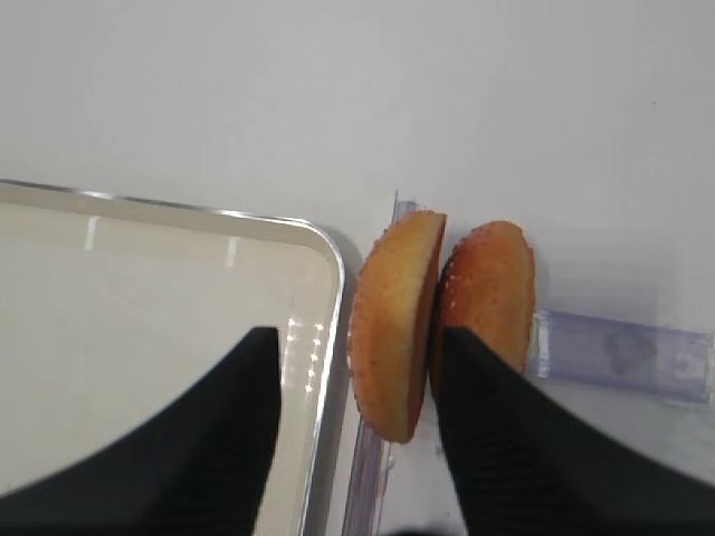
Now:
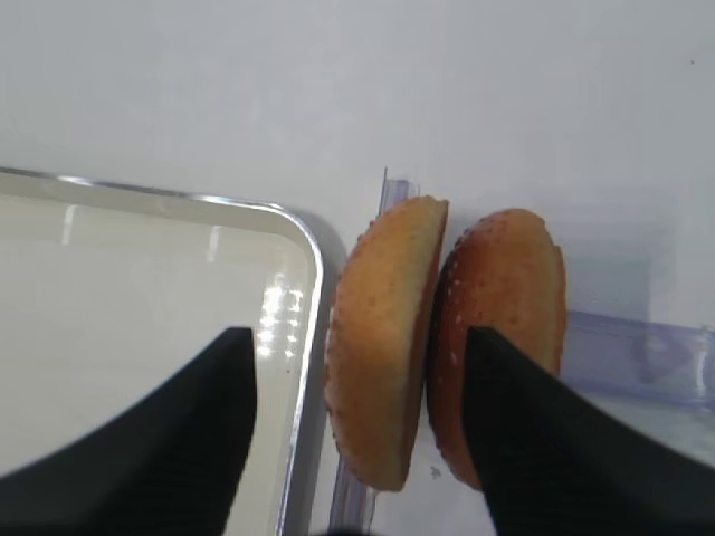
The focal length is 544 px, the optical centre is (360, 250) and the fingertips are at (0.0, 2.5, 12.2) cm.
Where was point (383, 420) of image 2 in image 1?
[394, 376]
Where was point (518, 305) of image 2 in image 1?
[498, 290]
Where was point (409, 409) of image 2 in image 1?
[414, 368]
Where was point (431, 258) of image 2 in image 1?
[431, 254]
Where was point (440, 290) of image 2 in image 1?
[440, 284]
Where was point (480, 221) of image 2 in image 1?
[472, 231]
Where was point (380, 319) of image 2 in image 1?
[391, 299]
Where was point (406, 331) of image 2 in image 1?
[411, 308]
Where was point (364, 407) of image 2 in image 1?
[379, 366]
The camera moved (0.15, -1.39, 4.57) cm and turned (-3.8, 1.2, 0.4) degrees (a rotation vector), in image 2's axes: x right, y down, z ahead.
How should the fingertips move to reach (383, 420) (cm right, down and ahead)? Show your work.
In image 1: (394, 376)
Lens distortion: small
Corrected for the turn = (394, 376) rotated by (3.8, -1.2, -0.4) degrees = (383, 338)
Disparity in y = 338 − 420 = -82 px
Pixels from centre = 338 − 250 = 88 px
Depth = (focal length × move down − pixels from centre × move ahead) / disparity = (544 × (-1.39) − 88 × 4.57) / (-82) = (-756.16 − 402.16) / (-82) = -1158.32 / (-82) = 14.1 cm
Right of the camera = (x − centre x) × depth / focal length = (383 − 360) × 14.1 / 544 = 0.6 cm
Down from the camera = (y − centre y) × depth / focal length = (420 − 250) × 14.1 / 544 = 4.4 cm
Offset = (right, down, depth) − fingertips = (0.6, 4.4, 14.1) − (0.0, 2.5, 12.2) = (0.6, 1.9, 1.9) cm
If I closed now, would that point be between the fingertips? no
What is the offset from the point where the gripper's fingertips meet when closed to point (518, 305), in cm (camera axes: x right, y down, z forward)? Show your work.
In image 1: (498, 290)
Lens distortion: small
Corrected for the turn = (498, 290) rotated by (3.8, -1.2, -0.4) degrees = (486, 253)
Disparity in y = 253 − 305 = -52 px
Pixels from centre = 253 − 250 = 3 px
Depth = (focal length × move down − pixels from centre × move ahead) / disparity = (544 × (-1.39) − 3 × 4.57) / (-52) = (-756.16 − 13.71) / (-52) = -769.87 / (-52) = 14.8 cm
Right of the camera = (x − centre x) × depth / focal length = (518 − 360) × 14.8 / 544 = 4.3 cm
Down from the camera = (y − centre y) × depth / focal length = (305 − 250) × 14.8 / 544 = 1.5 cm
Offset = (right, down, depth) − fingertips = (4.3, 1.5, 14.8) − (0.0, 2.5, 12.2) = (4.3, -1.0, 2.6) cm
If I closed now, would that point be between the fingertips? no
